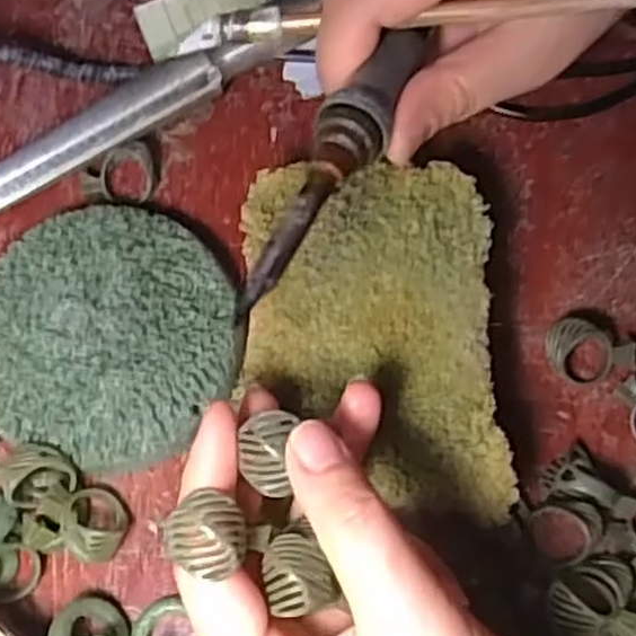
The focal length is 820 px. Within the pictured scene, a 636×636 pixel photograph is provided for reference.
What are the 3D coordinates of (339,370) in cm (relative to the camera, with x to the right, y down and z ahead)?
(0.8, 1.8, 28.4)

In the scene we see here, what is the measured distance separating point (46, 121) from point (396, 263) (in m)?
0.18

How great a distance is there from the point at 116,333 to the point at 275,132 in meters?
0.12

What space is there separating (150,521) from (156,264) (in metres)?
0.10

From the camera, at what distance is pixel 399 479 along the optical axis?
0.28m

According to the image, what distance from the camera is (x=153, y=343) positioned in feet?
1.01

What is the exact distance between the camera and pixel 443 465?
27.9 centimetres

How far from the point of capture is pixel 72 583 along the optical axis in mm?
299

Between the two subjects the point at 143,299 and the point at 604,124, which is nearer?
the point at 143,299

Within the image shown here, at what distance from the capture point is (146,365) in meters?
0.30

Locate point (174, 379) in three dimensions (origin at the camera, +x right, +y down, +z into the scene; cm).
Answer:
(-5.4, 2.3, 30.5)

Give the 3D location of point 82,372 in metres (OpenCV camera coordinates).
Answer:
(-0.087, 0.020, 0.302)

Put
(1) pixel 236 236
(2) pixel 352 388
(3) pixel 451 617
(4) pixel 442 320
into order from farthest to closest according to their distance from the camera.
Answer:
(1) pixel 236 236
(4) pixel 442 320
(2) pixel 352 388
(3) pixel 451 617

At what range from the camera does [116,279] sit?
0.32 meters

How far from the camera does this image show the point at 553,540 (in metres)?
0.30

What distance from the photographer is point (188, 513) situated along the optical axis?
0.22m

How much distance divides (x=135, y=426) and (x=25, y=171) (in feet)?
0.40

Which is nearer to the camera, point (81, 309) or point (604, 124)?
point (81, 309)

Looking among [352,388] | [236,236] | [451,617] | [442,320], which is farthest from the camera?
[236,236]

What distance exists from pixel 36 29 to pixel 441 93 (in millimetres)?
223

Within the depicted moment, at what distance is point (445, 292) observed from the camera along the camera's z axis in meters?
0.29

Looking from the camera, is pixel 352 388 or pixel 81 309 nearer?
pixel 352 388

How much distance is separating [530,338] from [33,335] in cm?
19.6
